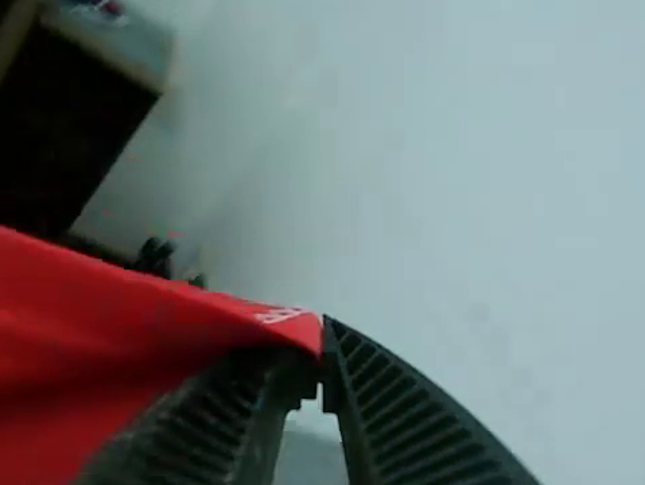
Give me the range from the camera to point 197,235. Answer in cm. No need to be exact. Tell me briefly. Relative to the camera, point 197,235 sits at a depth of 130 cm.
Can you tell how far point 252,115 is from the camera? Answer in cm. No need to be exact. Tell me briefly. Relative to the camera, point 252,115 sits at a depth of 127 cm.
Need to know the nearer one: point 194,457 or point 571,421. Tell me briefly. Looking at point 194,457 and point 571,421, what sits nearer the lens is point 194,457.
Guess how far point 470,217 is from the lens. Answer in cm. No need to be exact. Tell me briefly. The distance from the camera to point 470,217 is 69 cm.
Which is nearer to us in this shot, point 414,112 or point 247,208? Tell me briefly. Looking at point 414,112 and point 247,208, what sits nearer the lens is point 414,112.
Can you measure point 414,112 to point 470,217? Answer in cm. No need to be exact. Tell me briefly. Point 414,112 and point 470,217 are 22 cm apart.
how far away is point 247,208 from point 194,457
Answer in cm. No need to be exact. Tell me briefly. Taking depth into account, point 194,457 and point 247,208 are 109 cm apart.
